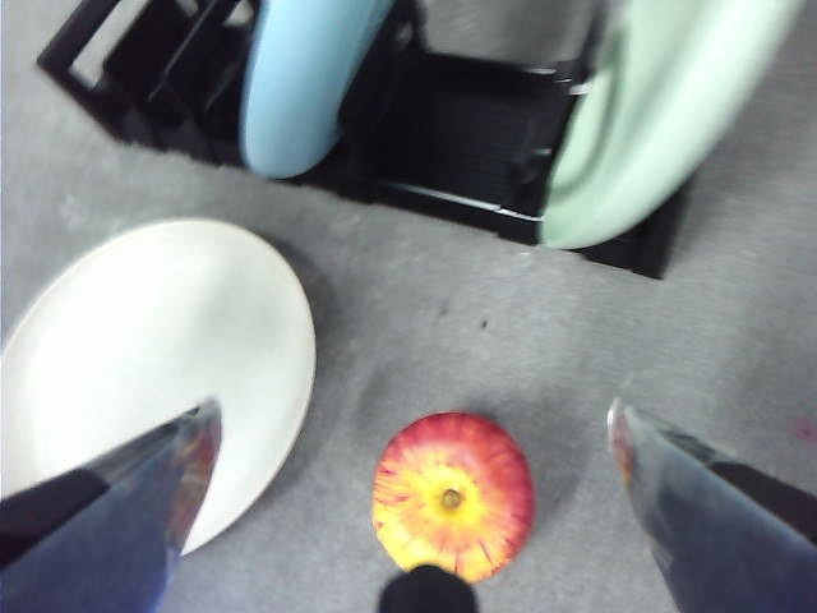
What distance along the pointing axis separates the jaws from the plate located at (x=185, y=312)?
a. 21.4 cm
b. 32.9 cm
a
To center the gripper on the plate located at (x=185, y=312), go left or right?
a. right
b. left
b
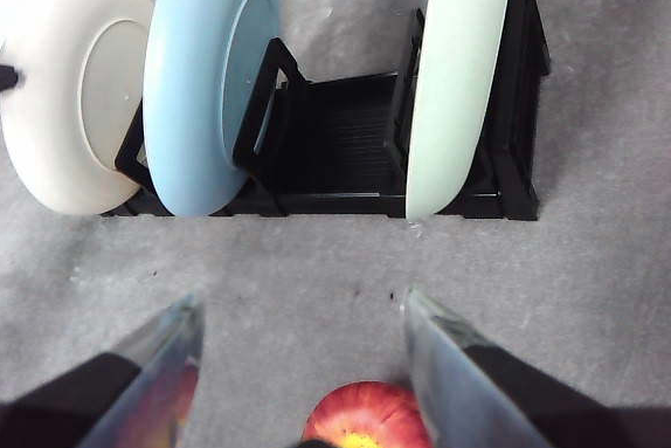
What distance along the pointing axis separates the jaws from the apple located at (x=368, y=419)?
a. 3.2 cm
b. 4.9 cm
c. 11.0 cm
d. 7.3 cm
d
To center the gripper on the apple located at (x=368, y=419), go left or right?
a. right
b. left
a
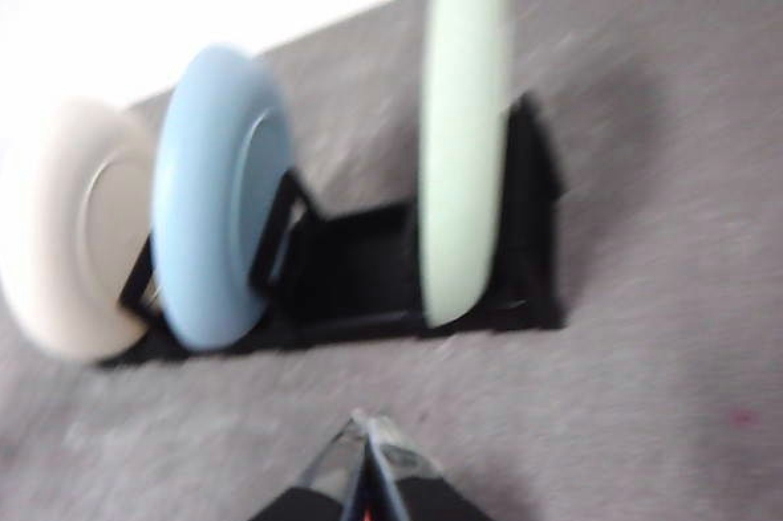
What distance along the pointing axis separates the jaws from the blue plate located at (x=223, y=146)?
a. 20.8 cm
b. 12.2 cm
a
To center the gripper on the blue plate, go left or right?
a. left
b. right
a
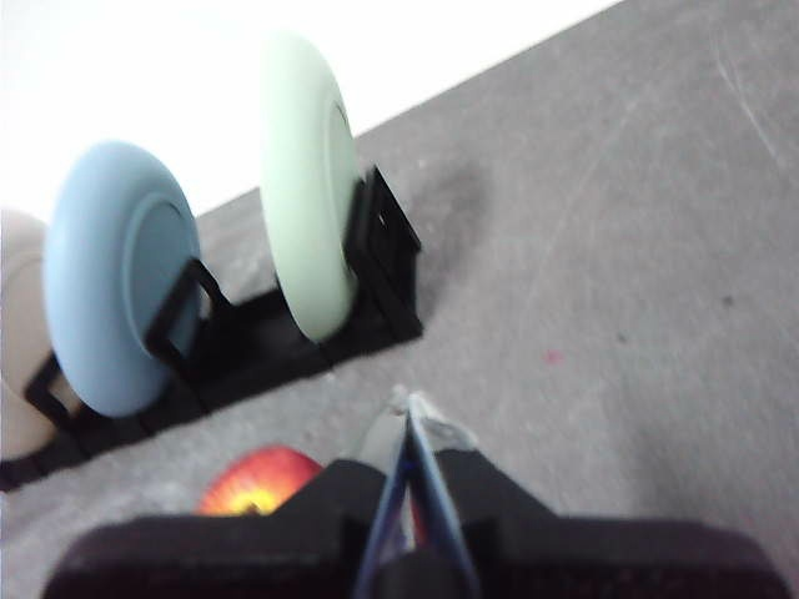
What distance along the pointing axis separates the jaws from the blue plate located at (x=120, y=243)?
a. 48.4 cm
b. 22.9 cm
b
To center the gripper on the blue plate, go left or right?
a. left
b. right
a
